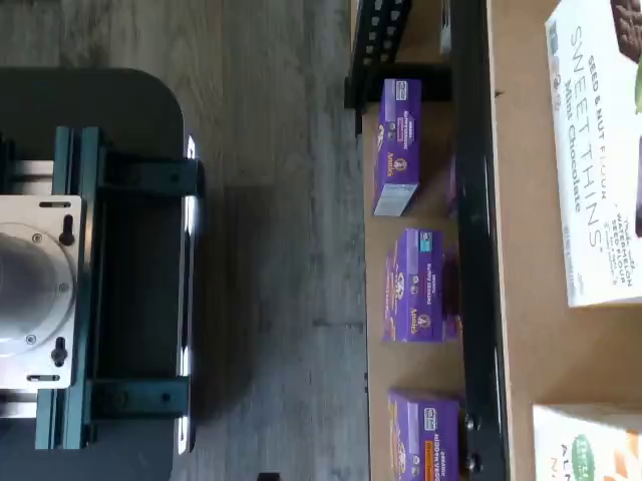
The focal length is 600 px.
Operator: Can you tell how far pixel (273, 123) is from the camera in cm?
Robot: 103.0 cm or so.
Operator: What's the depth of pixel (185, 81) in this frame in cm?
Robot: Roughly 104.2 cm from the viewpoint.
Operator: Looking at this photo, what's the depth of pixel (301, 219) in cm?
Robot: Looks like 100.9 cm.
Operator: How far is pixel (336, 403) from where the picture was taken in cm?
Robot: Looks like 98.0 cm.
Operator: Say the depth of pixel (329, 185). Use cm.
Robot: 101.5 cm from the camera.
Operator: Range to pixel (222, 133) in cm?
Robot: It's about 102.8 cm away.
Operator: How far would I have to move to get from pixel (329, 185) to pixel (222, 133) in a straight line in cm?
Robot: Close to 20.4 cm.
